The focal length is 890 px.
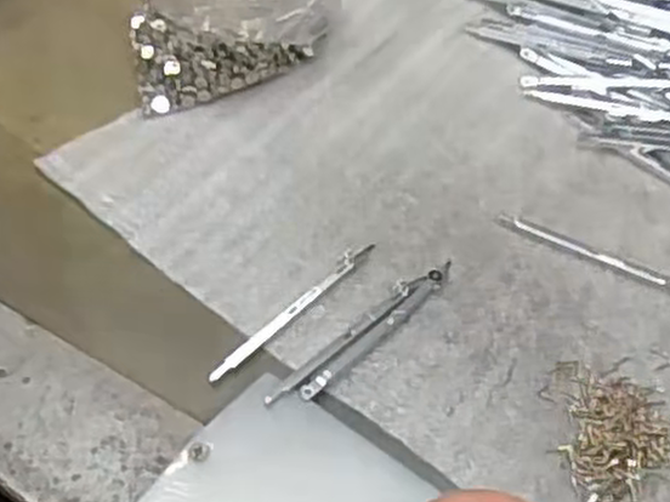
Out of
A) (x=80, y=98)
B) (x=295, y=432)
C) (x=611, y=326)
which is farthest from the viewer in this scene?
(x=80, y=98)

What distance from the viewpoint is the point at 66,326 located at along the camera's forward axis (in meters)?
0.366

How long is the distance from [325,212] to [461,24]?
14.7cm

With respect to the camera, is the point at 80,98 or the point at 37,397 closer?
the point at 37,397

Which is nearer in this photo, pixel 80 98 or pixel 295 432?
pixel 295 432

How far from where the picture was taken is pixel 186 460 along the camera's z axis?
1.083 ft

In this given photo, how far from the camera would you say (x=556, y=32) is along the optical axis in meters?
0.463

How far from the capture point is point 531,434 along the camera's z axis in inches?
13.75

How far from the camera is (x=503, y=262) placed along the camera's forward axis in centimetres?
39.5

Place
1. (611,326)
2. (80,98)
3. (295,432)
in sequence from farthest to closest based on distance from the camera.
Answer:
1. (80,98)
2. (611,326)
3. (295,432)

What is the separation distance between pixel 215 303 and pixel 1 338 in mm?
86

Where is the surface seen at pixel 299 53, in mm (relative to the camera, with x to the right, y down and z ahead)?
(-18, -97, 449)

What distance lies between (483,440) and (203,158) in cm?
17.9

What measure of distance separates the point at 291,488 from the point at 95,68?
0.792 ft

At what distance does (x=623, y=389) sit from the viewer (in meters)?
0.359

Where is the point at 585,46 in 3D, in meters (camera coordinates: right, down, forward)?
(0.126, -0.102, 0.450)

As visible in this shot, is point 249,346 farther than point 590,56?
No

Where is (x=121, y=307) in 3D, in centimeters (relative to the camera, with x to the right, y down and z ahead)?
(-8.8, 2.4, 37.1)

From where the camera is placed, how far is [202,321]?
0.366 metres

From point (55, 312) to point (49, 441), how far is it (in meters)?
0.057

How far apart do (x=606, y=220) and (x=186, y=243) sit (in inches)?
7.52

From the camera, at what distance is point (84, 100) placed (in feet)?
1.449

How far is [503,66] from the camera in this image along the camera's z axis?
46.4 centimetres
